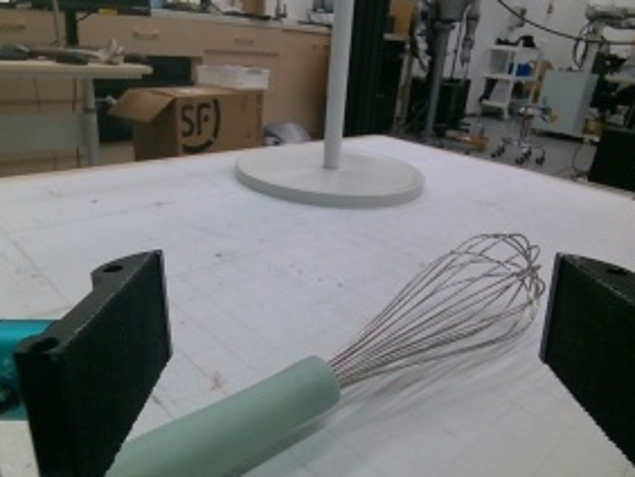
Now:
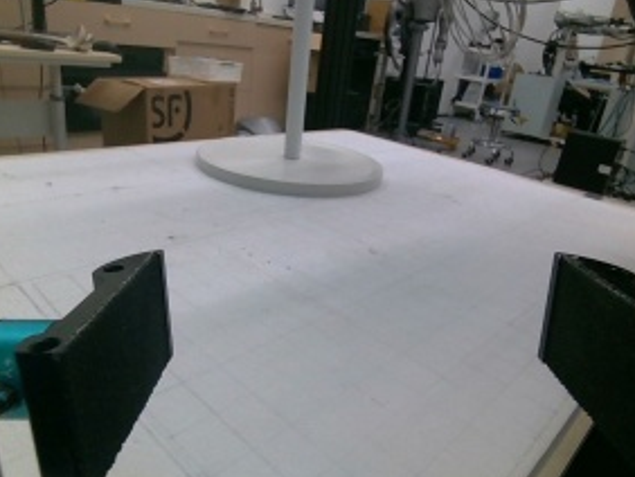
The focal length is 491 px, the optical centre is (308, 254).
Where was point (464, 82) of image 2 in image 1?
[492, 80]
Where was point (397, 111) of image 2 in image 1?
[424, 112]
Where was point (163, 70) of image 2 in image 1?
[191, 79]
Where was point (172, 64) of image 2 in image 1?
[200, 73]
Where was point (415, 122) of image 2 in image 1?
[442, 123]
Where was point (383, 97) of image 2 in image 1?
[410, 99]
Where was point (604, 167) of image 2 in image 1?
out of view
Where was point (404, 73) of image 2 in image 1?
[430, 73]
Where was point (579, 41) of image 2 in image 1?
[610, 37]
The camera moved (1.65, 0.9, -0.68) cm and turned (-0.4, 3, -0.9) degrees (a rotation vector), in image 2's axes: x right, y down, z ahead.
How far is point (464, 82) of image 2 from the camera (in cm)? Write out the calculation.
Match in image 1: (492, 80)
Lens distortion: small
With the camera's turn undone = (492, 80) rotated by (0.4, -3, 0.9) degrees = (466, 82)
Shift in x = 466 - 464 = 2 px, too small to triangulate
Depth by eye ≈ 413.2 cm
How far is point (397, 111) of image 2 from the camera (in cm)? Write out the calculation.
Match in image 1: (424, 112)
Lens distortion: small
With the camera's turn undone = (424, 112) rotated by (0.4, -3, 0.9) degrees = (400, 111)
Shift in x = 400 - 397 = 3 px, too small to triangulate
Depth by eye ≈ 376.3 cm
